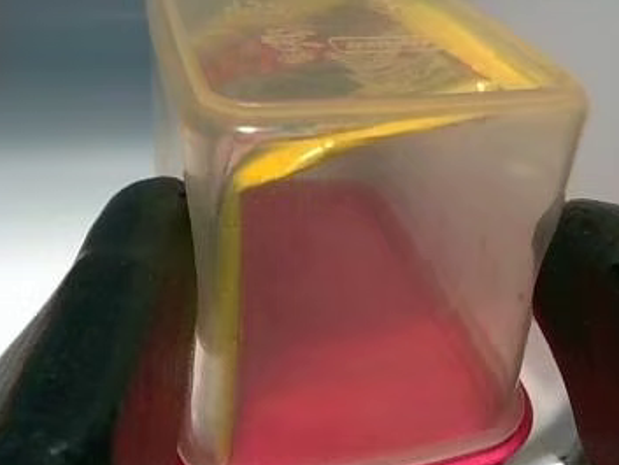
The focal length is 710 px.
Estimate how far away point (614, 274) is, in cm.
7.8
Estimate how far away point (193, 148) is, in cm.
8.3
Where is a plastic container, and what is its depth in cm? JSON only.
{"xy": [370, 141], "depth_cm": 8.3}
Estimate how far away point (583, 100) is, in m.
0.09
